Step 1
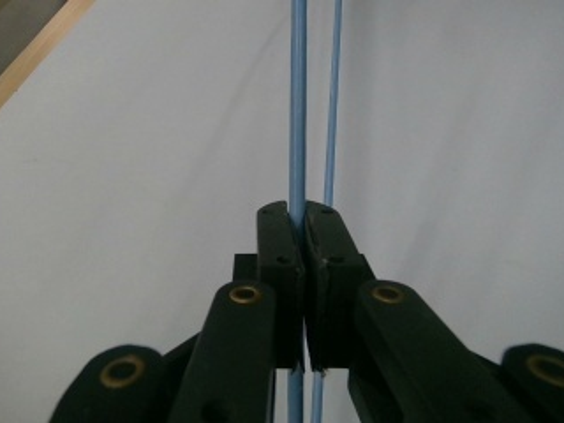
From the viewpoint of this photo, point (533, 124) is 19.8 cm away.
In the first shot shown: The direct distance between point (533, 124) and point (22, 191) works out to 34.2 cm.
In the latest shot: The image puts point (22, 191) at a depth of 28.7 cm.
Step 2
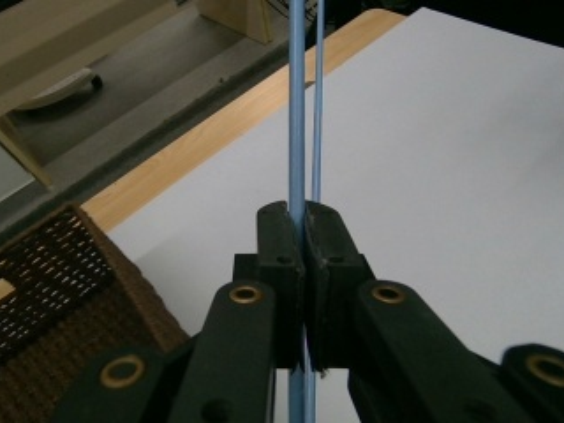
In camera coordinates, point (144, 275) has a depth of 42.0 cm.
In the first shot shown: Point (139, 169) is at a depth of 26.1 cm.
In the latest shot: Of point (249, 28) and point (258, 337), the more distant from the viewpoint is point (249, 28).
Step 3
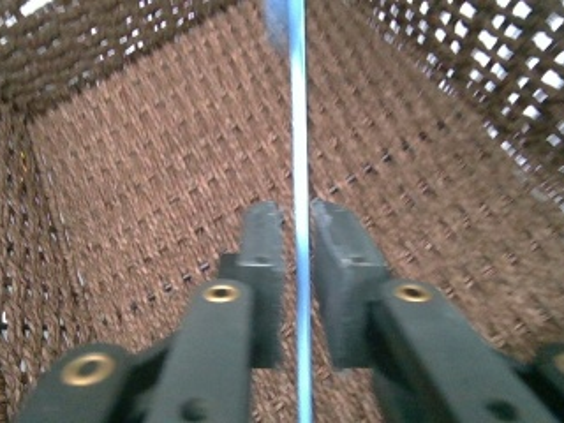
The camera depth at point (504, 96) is 20.0 cm.
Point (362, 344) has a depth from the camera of 8.0 cm.
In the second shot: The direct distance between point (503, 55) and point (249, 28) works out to 142.1 cm.
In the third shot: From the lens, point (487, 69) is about 20.2 cm away.
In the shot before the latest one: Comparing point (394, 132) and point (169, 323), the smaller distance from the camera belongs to point (169, 323).
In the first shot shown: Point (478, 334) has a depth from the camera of 16.5 cm.
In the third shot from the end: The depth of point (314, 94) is 24.5 cm.
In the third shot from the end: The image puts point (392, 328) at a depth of 6.4 cm.
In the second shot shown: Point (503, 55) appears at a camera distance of 53.1 cm.
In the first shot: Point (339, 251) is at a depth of 8.4 cm.
